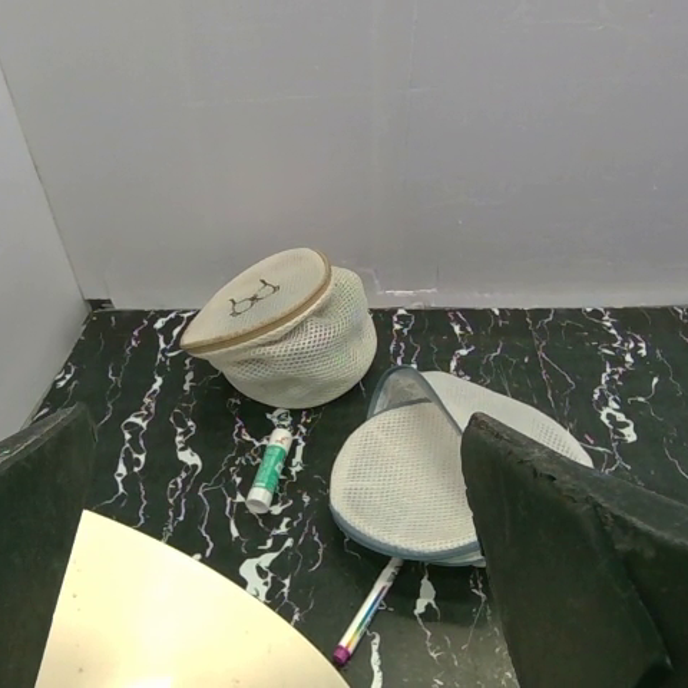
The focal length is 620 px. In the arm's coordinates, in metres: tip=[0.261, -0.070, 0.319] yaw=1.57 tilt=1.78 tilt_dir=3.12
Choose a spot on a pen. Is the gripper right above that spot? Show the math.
Pen: pixel (367, 609)
Where the gripper would land: below the image
Gap right in the image ~ 0.030 m
Gap up in the image ~ 0.120 m
Image right, in the arm's axes = (cos(yaw), sin(yaw)) = (cos(1.57), sin(1.57)) = (0.001, 1.000)
Image up, in the arm's axes = (-sin(yaw), cos(yaw)) = (-1.000, 0.001)
Move = gap right * image right + gap up * image up = 0.030 * (0.001, 1.000) + 0.120 * (-1.000, 0.001) = (-0.120, 0.030) m
Target = tip + move = (0.261, -0.070) + (-0.120, 0.030) = (0.141, -0.040) m
Length of the move = sqrt((-0.120)**2 + 0.030**2) = 0.124 m
Lined up (within 0.02 m)? 0.124 >= 0.02, so no
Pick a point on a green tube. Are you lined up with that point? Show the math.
Green tube: pixel (271, 466)
Where the gripper would land: below the image
Gap right in the image ~ -0.039 m
Gap up in the image ~ 0.247 m
Image right, in the arm's axes = (cos(yaw), sin(yaw)) = (cos(1.57), sin(1.57)) = (0.001, 1.000)
Image up, in the arm's axes = (-sin(yaw), cos(yaw)) = (-1.000, 0.001)
Move = gap right * image right + gap up * image up = -0.039 * (0.001, 1.000) + 0.247 * (-1.000, 0.001) = (-0.247, -0.039) m
Target = tip + move = (0.261, -0.070) + (-0.247, -0.039) = (0.014, -0.109) m
Length of the move = sqrt((-0.247)**2 + (-0.039)**2) = 0.250 m
Lined up (within 0.02 m)? 0.250 >= 0.02, so no
